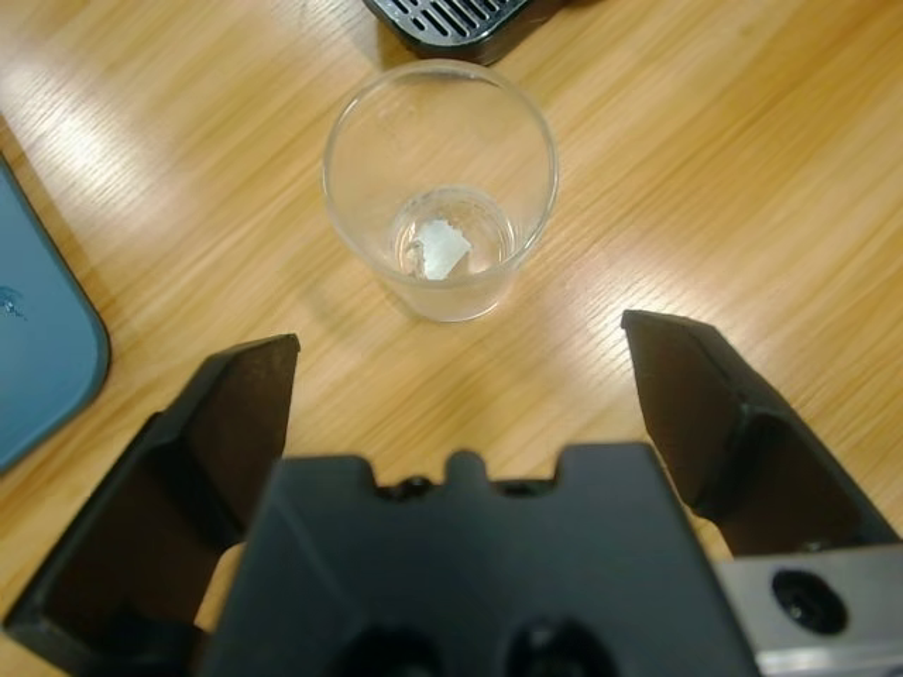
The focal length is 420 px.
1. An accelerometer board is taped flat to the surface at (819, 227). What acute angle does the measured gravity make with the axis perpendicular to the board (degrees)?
0°
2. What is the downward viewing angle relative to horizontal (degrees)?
83°
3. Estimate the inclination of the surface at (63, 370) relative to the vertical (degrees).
89°
